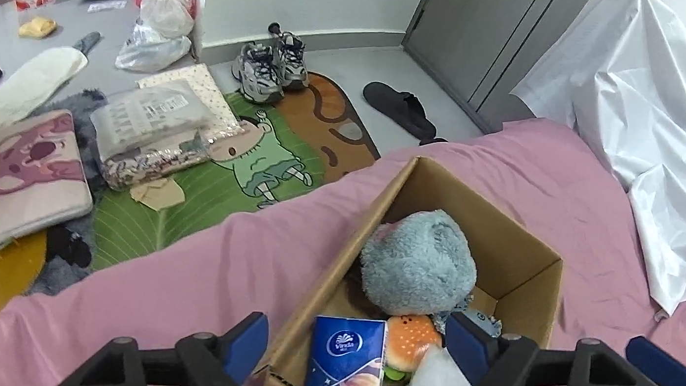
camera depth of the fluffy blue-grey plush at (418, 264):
247 mm
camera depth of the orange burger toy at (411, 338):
266 mm
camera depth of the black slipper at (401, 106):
1145 mm
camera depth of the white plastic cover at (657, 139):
587 mm
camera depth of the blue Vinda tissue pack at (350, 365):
238 mm
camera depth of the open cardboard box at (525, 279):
302 mm
